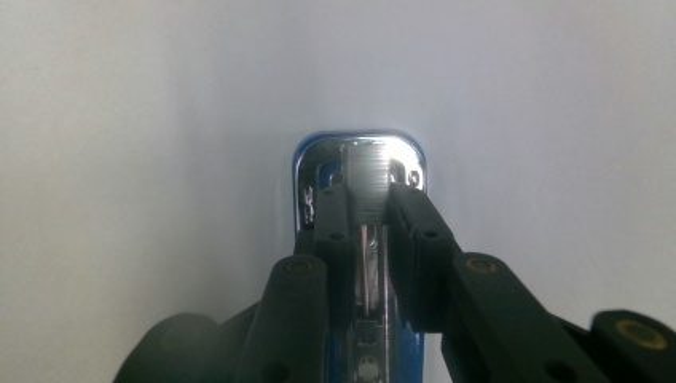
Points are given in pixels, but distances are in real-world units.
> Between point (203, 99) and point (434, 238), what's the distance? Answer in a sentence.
Point (203, 99) and point (434, 238) sit about 0.124 m from each other.
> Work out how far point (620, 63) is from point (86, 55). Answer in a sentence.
The estimated distance from point (86, 55) to point (620, 63) is 0.237 m.
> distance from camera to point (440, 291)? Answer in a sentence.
Measured from the camera, point (440, 291) is 0.076 m away.
